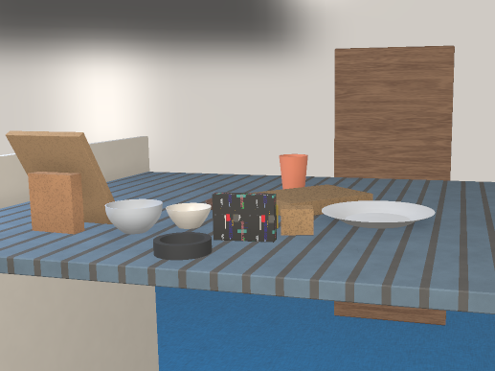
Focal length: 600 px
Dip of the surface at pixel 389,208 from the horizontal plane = 19 degrees
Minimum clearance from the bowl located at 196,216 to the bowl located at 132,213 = 9 mm
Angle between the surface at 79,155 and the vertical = 29 degrees
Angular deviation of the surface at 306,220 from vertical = 0 degrees
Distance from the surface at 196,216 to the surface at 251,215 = 150 mm
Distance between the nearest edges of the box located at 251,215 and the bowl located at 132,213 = 122 mm
